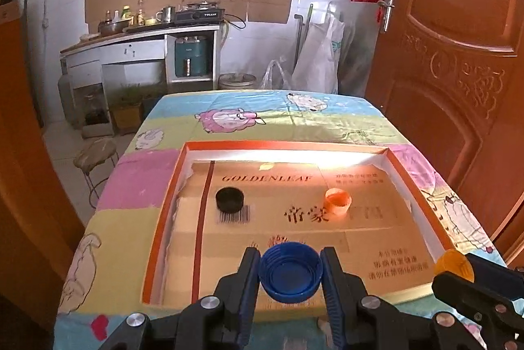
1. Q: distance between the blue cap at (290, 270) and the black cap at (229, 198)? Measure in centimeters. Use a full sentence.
The real-world distance between the blue cap at (290, 270) and the black cap at (229, 198) is approximately 15.5 centimeters.
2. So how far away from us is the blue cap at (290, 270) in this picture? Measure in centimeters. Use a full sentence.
The blue cap at (290, 270) sits 12.0 centimeters from the camera.
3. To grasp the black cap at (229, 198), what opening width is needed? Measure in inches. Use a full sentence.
The width of the black cap at (229, 198) is 1.1 inches.
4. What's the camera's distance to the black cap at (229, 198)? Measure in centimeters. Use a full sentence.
The black cap at (229, 198) appears at a camera distance of 25.8 centimeters.
